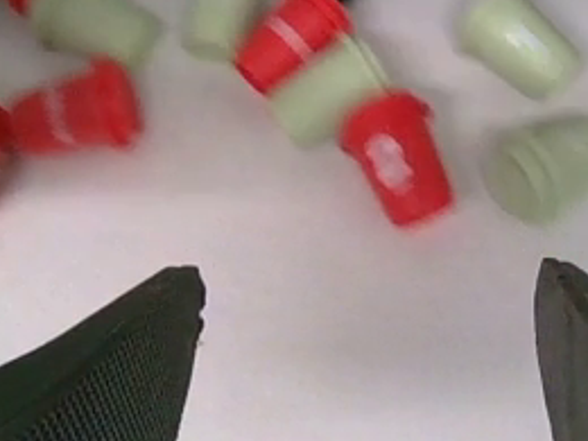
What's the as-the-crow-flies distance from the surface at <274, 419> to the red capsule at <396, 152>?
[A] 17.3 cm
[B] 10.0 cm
B
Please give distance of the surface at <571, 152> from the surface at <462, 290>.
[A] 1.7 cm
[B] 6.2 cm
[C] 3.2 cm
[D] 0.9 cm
B
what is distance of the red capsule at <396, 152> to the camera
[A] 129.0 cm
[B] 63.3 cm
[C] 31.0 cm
C
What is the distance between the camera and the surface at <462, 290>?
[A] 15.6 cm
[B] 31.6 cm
B
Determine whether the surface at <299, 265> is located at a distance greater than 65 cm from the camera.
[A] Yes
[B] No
B
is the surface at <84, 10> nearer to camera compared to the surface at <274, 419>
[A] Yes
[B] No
B
